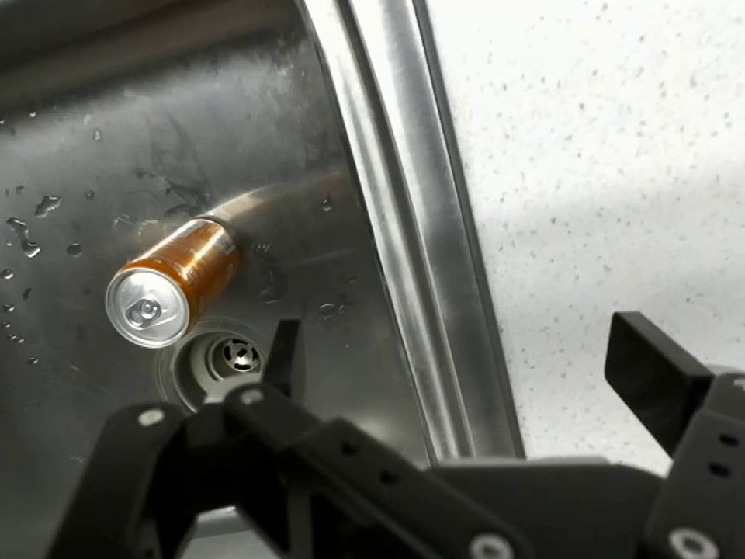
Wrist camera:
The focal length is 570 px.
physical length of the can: 11 centimetres
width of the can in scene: 5 centimetres
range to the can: 34 centimetres
